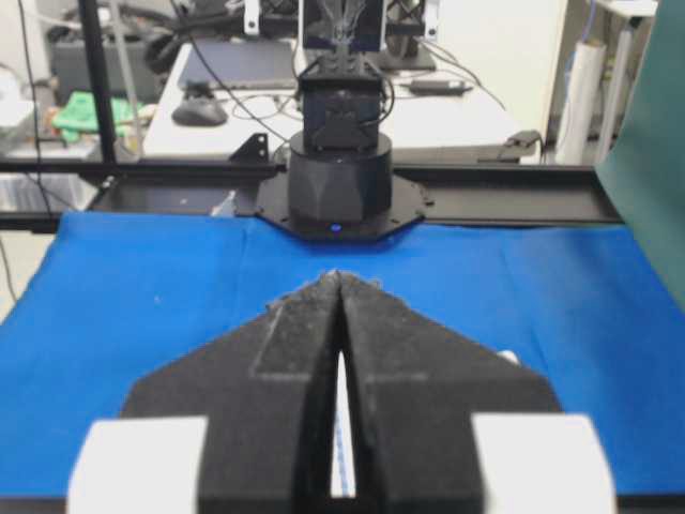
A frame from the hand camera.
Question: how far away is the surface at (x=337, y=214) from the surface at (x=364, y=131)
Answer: About 9.9 cm.

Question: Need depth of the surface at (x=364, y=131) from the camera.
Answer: Around 74.6 cm.

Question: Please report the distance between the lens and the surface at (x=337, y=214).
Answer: Looks like 78.1 cm.

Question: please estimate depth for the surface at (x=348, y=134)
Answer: About 74.5 cm from the camera.

